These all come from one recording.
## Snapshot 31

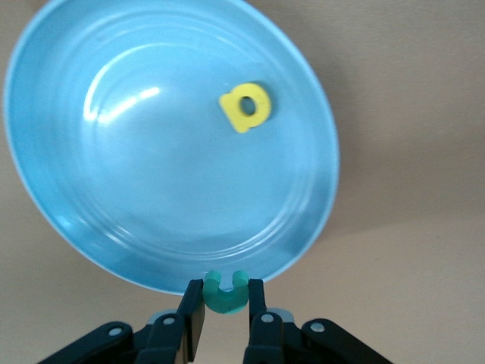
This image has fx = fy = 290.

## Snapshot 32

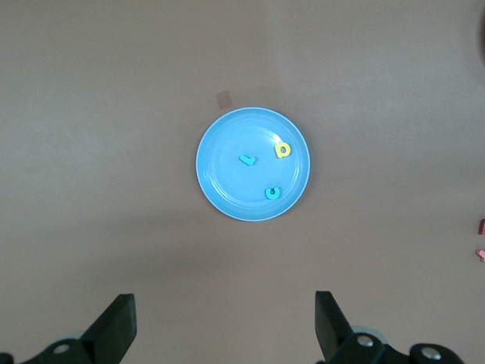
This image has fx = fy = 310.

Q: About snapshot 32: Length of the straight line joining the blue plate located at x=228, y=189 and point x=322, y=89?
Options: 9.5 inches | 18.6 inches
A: 9.5 inches
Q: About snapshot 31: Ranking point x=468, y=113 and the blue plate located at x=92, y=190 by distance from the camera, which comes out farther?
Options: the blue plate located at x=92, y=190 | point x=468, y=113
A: the blue plate located at x=92, y=190
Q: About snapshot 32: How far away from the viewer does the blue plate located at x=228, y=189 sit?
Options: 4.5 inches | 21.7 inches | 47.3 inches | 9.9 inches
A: 21.7 inches
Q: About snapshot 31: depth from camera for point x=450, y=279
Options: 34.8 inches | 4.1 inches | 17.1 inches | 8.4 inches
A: 8.4 inches
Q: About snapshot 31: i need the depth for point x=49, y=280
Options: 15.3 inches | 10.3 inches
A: 10.3 inches
